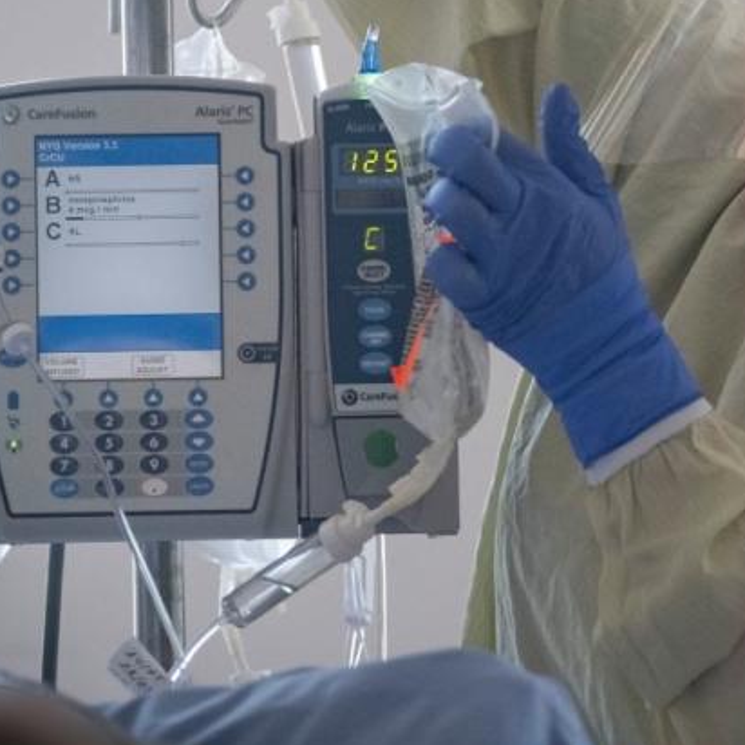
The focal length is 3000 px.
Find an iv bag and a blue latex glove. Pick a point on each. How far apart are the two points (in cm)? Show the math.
Iv bag: pixel (431, 315), depth ≈ 137.2 cm
Blue latex glove: pixel (556, 279), depth ≈ 128.7 cm
Difference in the image plane ≈ 6.3 cm
Depth difference = 137.2 - 128.7 = 8.5 cm
Distance = sqrt(difference in the image plane^2 + depth difference^2) = sqrt(6.3^2 + 8.5^2) = 10.6 cm
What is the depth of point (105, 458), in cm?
138.6
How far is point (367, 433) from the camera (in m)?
1.39
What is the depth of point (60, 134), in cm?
139.7
